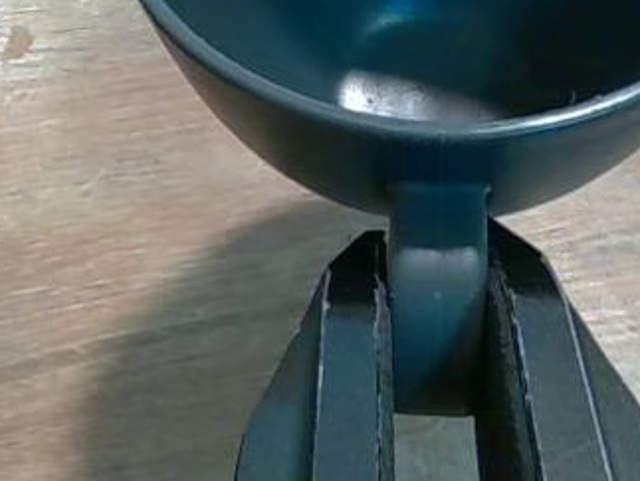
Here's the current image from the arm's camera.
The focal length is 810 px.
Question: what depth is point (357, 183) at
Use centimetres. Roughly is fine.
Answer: 9 cm, roughly.

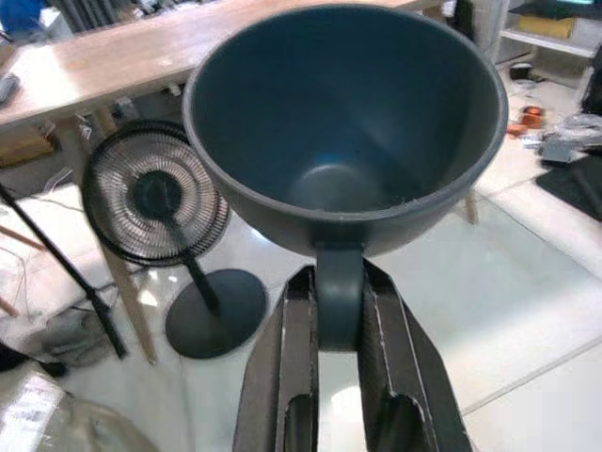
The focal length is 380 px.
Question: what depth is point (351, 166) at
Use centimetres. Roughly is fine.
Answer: 16 cm, roughly.

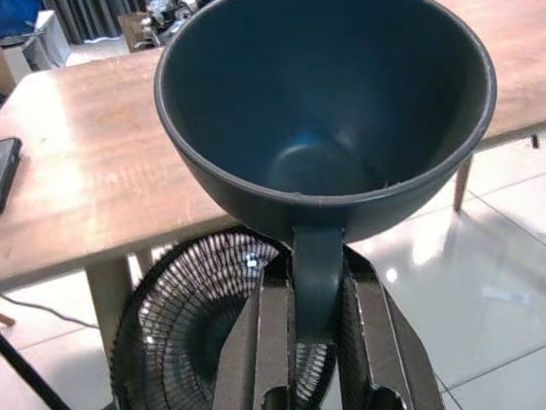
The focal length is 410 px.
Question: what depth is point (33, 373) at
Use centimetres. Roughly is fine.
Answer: 69 cm, roughly.

